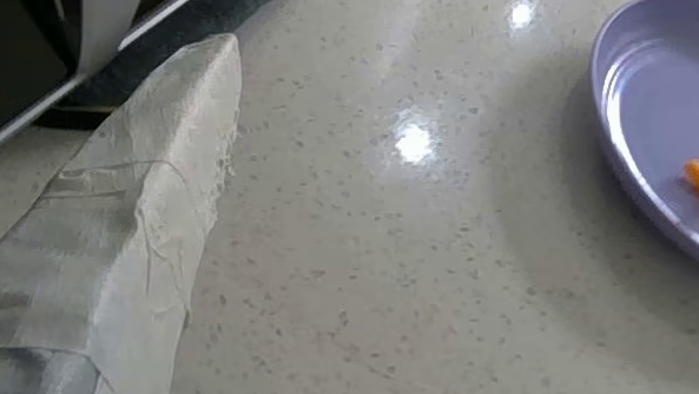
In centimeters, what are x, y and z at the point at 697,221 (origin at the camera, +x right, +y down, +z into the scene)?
(17.4, 1.2, 36.9)

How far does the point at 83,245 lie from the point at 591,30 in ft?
1.330

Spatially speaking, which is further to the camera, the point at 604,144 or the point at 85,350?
the point at 604,144

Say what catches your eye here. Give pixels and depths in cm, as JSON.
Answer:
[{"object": "lilac plate", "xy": [680, 118], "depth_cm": 40.7}]

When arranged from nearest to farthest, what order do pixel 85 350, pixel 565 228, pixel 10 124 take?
1. pixel 85 350
2. pixel 10 124
3. pixel 565 228

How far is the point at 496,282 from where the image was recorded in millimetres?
340

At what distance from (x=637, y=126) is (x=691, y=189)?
0.043 metres

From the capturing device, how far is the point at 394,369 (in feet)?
1.015

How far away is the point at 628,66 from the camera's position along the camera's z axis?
0.411 m

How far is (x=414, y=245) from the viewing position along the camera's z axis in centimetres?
34.3

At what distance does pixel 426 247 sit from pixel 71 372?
0.905ft

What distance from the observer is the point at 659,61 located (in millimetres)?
421

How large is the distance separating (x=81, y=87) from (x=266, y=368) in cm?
14.4

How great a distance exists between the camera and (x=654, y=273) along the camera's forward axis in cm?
35.7

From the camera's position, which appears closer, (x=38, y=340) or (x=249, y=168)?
(x=38, y=340)

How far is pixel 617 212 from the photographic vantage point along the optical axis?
37.2cm

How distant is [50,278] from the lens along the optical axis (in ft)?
0.271

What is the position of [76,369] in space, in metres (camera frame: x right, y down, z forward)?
(-0.025, 0.016, 0.075)
